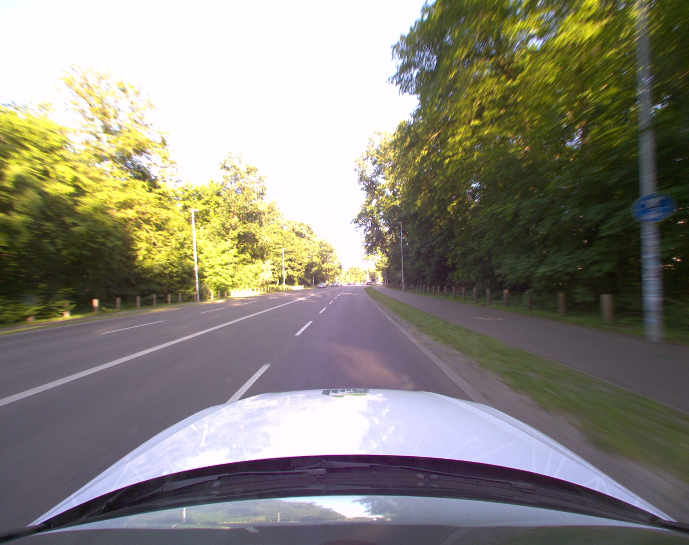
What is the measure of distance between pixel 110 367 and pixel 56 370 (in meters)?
0.81

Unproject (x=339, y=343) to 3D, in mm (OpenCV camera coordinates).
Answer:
(-126, 1759, 7128)

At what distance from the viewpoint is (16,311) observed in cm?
1288

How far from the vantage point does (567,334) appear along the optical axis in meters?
7.30

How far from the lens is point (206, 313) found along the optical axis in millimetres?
15146

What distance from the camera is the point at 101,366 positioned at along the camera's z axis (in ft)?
17.4

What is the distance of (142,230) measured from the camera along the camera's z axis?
23.8 meters

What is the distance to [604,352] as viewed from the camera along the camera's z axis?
217 inches

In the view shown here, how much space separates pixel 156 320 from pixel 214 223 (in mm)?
39611

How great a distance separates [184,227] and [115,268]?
9.18 metres

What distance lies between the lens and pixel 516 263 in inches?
407

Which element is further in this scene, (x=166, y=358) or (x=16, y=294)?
(x=16, y=294)

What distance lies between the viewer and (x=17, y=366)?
17.4 feet

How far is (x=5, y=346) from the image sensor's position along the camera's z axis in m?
7.21

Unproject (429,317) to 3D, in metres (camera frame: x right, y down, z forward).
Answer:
(3.45, 1.81, 11.73)

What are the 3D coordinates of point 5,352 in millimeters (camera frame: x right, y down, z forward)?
(-7898, 1839, 6577)

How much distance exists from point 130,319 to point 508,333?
580 inches

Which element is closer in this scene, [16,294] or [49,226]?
[49,226]

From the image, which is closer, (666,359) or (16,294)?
(666,359)

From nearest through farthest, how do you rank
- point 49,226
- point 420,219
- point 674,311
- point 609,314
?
point 674,311 → point 609,314 → point 49,226 → point 420,219

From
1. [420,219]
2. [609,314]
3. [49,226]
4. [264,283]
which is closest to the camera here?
[609,314]

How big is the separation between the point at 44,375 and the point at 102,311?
17.7 m

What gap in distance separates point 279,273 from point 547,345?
58706 millimetres
